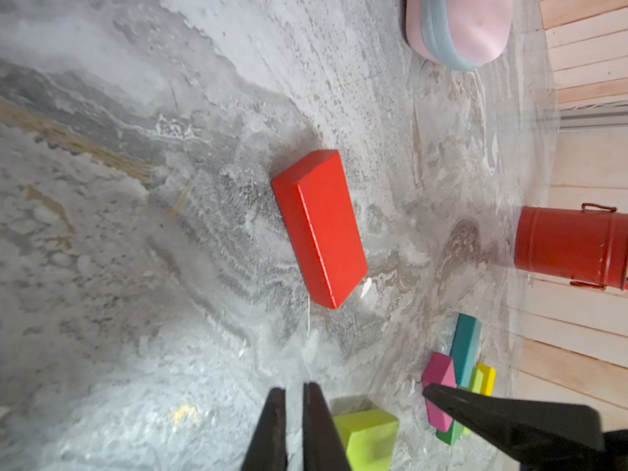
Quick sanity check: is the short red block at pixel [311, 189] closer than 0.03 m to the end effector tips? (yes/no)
no
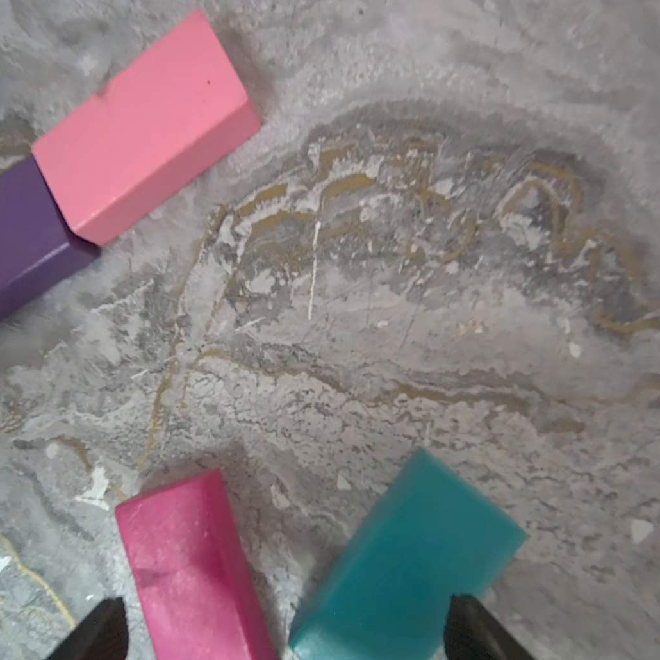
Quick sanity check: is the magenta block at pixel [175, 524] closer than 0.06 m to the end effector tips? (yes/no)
yes
